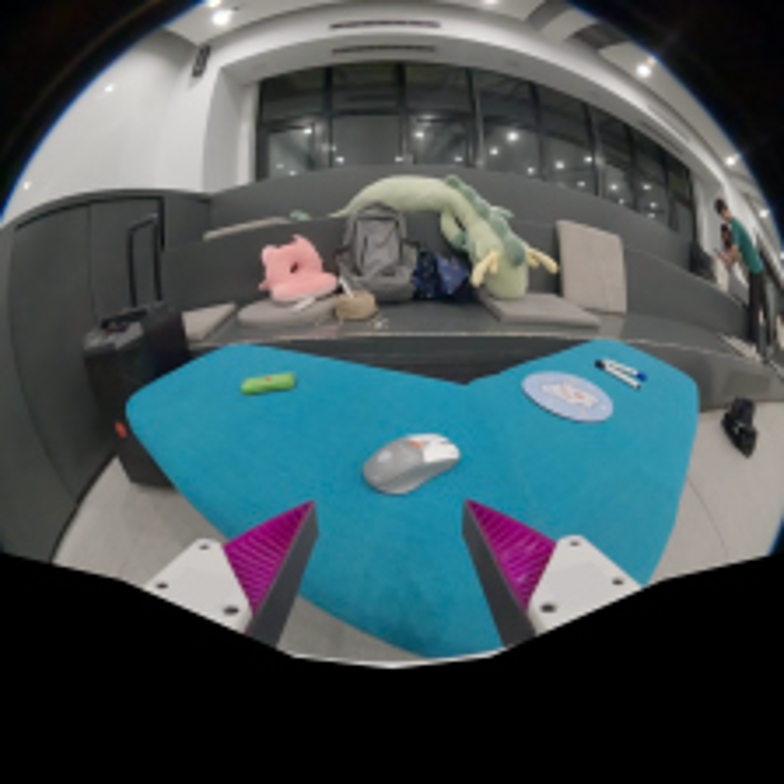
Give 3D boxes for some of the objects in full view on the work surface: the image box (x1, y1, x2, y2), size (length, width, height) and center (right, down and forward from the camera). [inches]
- silver computer mouse: [364, 434, 462, 494], [4.5, 1.9, 1.3], [1.0, 3.5, 14.6] in

